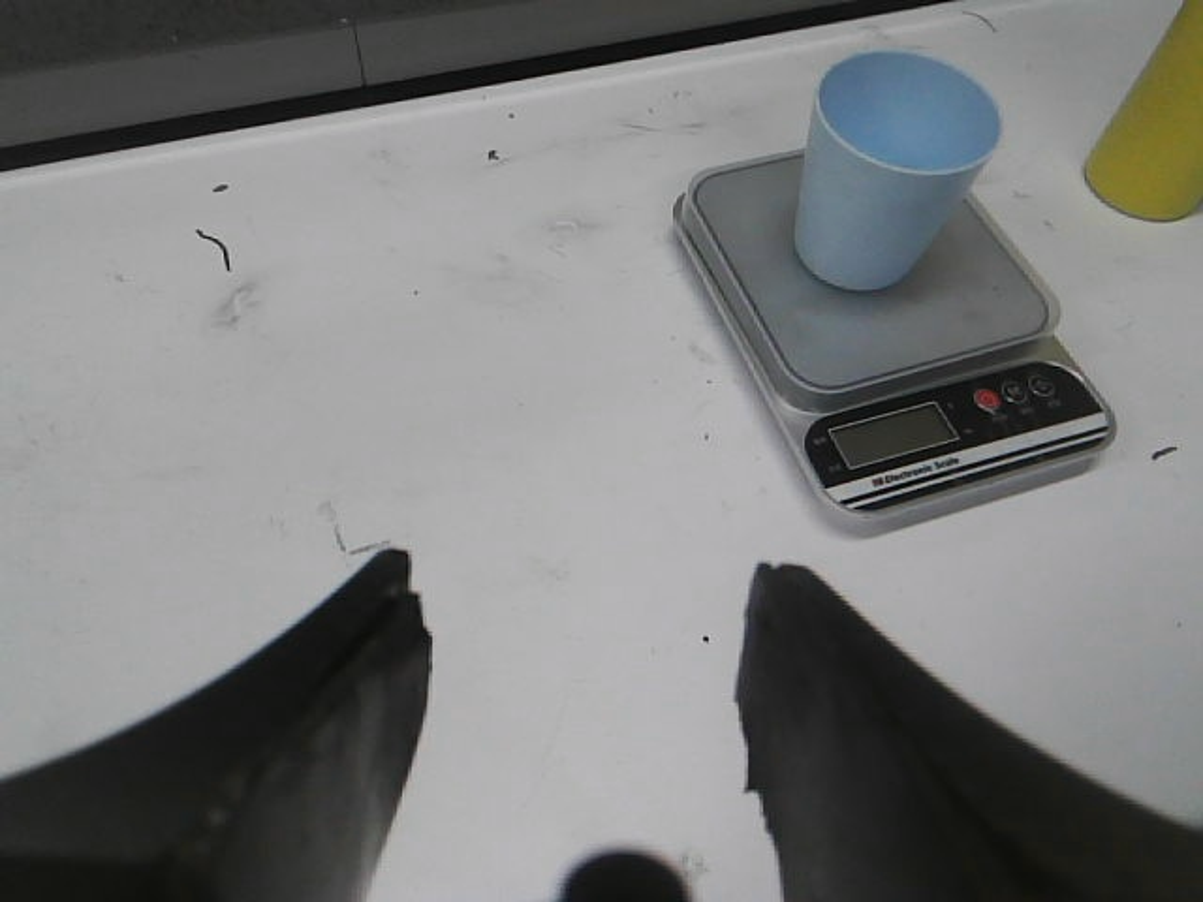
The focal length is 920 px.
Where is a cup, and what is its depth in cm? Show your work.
Location: (905, 130)
Edges: (811, 126), (950, 212)
Size in pixels = sqrt((950 - 811)**2 + (212 - 126)**2) = 163 px
Real size ~ 6.7 cm
Distance from the camera = focal length * real size / size in pixels = 920 * 6.7 / 163 = 37.8 cm
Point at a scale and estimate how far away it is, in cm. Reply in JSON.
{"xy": [925, 395], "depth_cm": 41.6}
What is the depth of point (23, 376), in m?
0.423
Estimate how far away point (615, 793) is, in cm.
33.4
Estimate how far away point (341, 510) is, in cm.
39.3
